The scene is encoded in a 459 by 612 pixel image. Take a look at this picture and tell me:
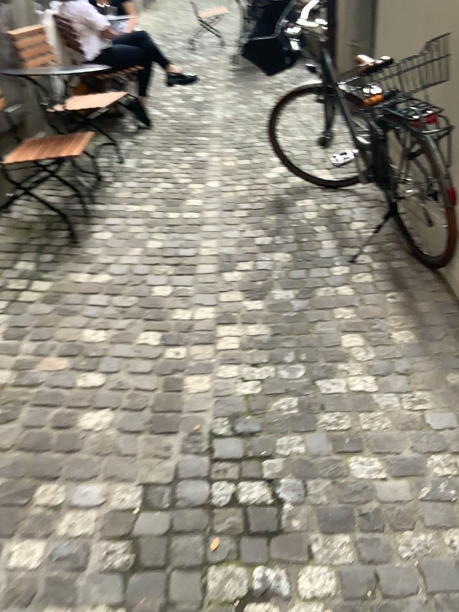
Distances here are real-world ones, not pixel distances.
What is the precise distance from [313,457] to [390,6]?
299 centimetres

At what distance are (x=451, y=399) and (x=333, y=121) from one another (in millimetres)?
2067

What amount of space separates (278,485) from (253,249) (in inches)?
67.5

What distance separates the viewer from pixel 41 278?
317 cm

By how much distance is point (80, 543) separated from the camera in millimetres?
1794

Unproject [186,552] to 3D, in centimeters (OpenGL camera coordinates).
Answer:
(-11, -65, -177)

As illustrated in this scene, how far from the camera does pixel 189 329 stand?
2.79 metres

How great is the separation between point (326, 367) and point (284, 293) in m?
0.62

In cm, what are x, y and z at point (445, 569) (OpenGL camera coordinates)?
(53, -65, -168)

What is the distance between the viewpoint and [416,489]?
1934 mm

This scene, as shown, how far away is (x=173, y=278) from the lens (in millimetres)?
3212

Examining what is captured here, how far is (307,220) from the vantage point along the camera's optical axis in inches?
149

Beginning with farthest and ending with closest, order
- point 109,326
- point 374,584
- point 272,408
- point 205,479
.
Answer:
point 109,326, point 272,408, point 205,479, point 374,584

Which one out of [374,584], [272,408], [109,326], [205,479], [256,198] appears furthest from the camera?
[256,198]

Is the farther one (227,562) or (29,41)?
(29,41)

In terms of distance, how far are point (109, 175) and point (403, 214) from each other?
211 cm

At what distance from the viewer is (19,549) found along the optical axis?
1764 millimetres

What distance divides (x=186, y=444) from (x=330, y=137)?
7.59ft

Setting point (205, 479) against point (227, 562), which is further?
point (205, 479)

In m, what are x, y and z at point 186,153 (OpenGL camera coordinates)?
(-0.31, 1.10, -4.95)

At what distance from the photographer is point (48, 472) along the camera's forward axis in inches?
79.9

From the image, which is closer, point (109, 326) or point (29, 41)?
point (109, 326)

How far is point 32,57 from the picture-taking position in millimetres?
4418
